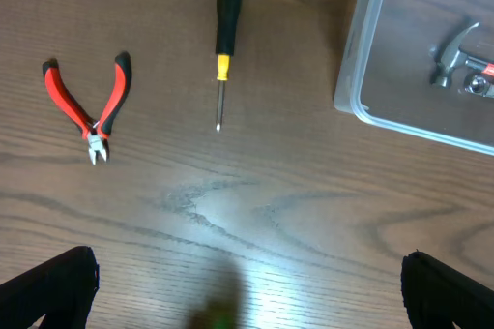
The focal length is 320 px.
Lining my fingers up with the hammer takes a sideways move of 8.1 inches right.
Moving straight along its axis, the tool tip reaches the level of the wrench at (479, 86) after 9.6 inches.
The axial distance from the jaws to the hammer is 10.0 inches.
